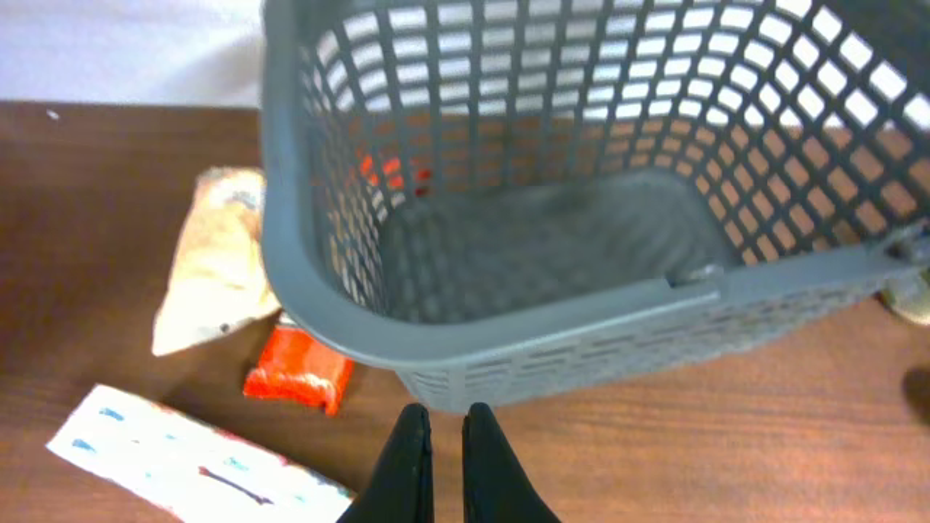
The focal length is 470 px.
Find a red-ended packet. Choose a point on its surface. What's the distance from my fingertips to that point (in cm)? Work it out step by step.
Where the fingertips would meet: pixel (461, 428), depth ≈ 9.5 cm
Red-ended packet: pixel (301, 372), depth ≈ 41.7 cm
Ahead = object depth - fingertip depth = 41.7 - 9.5 = 32.2 cm
Right of the fingertips ≈ -14.5 cm
Down from the fingertips ≈ 6.4 cm
Distance = sqrt(ahead^2 + right^2 + down^2) = sqrt(32.2^2 + (-14.5)^2 + 6.4^2) = 35.9 cm
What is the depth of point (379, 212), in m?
0.485
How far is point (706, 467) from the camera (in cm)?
41.2
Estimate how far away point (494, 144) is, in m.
0.486
